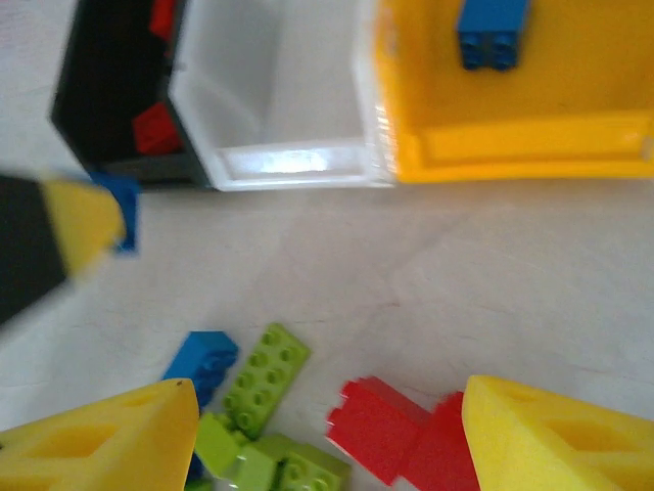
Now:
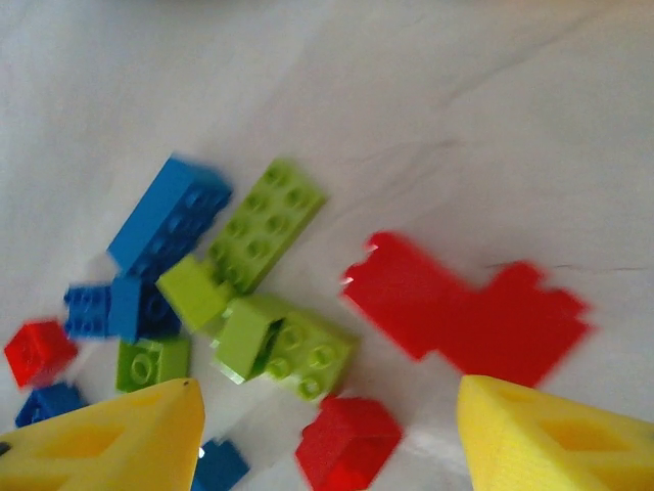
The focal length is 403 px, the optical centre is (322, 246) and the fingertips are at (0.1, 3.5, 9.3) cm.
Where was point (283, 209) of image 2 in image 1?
[278, 363]
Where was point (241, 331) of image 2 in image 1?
[253, 473]
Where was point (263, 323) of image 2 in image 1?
[270, 464]
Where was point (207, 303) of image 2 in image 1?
[225, 450]
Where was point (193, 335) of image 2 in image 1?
[214, 478]
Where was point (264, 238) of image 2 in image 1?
[266, 389]
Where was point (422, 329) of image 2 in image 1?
[388, 461]
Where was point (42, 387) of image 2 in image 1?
out of view
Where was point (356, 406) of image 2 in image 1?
out of view
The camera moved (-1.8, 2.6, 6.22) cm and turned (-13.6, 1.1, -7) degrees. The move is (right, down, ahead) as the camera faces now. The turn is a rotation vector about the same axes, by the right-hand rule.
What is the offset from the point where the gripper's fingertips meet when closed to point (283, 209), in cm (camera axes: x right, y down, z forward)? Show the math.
In image 1: (278, 363)
Lens distortion: small
With the camera's turn undone = (278, 363) rotated by (13.6, -1.1, 7) degrees = (264, 258)
Shift in y = 258 − 209 = 49 px
Pixels from centre = 258 − 246 = 12 px
Depth = (focal length × move down − pixels from centre × move ahead) / shift = (403 × 2.6 − 12 × 6.22) / 49 = (1047.8 − 74.64) / 49 = 973.16 / 49 = 19.9 cm
Right of the camera = (x − centre x) × depth / focal length = (283 − 322) × 19.9 / 403 = -1.9 cm
Down from the camera = (y − centre y) × depth / focal length = (209 − 246) × 19.9 / 403 = -1.8 cm
From the fingertips = (right, down, depth) − fingertips = (-1.9, -1.8, 19.9) − (0.1, 3.5, 9.3) = (-2.0, -5.3, 10.6) cm
Is that point where the fingertips would close? no
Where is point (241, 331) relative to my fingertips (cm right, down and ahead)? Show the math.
In image 1: (253, 473)
Lens distortion: small, but the shift is too small to rely on once the turn is undone
Depth ≈ 17.2 cm
Right of the camera = (x − centre x) × depth / focal length = (241 − 322) × 17.2 / 403 = -3.5 cm
Down from the camera = (y − centre y) × depth / focal length = (331 − 246) × 17.2 / 403 = 3.6 cm
From the fingertips = (right, down, depth) − fingertips = (-3.5, 3.6, 17.2) − (0.1, 3.5, 9.3) = (-3.6, 0.1, 7.9) cm
Is that point where the fingertips would close? no
